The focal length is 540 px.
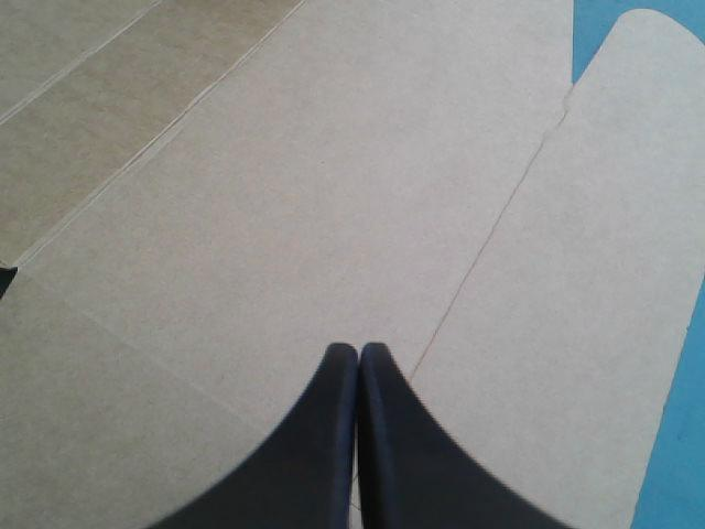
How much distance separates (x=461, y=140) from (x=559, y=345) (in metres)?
0.129

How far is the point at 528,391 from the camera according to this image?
0.242 m

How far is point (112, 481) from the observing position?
218 mm

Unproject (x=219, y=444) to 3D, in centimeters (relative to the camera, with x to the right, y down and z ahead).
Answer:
(-5.4, 8.5, 22.6)

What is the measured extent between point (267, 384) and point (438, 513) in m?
0.187

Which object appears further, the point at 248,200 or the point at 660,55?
the point at 660,55

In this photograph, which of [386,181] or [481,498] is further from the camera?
[386,181]

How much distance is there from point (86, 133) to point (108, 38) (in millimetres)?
84

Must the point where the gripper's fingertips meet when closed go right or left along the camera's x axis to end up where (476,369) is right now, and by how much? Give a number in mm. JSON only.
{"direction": "right", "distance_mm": 55}

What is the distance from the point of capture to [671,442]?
0.758 feet

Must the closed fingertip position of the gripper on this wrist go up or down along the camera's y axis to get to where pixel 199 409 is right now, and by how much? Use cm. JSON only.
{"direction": "down", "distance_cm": 4.1}

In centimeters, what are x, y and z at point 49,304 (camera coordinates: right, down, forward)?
(-14.2, 3.1, 25.8)

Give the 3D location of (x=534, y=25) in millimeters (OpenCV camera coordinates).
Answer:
(125, -145, 374)

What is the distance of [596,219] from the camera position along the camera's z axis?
0.956ft

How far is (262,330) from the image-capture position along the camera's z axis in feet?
0.833

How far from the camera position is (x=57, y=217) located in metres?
0.284

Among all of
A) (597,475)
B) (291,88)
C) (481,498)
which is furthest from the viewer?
(291,88)

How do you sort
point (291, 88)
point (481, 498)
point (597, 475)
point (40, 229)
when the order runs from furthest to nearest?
point (291, 88), point (40, 229), point (597, 475), point (481, 498)

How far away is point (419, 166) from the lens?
30.8cm

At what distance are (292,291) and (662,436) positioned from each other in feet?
0.569

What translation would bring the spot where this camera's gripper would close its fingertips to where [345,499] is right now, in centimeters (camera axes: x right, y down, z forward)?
(-0.2, -0.1, -5.7)

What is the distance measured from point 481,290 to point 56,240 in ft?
0.703

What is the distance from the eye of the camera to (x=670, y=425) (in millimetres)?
235

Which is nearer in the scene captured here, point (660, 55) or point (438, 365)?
point (438, 365)

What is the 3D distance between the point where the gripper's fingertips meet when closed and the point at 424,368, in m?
0.131

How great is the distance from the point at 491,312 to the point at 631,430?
0.245 feet

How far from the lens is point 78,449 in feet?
0.737
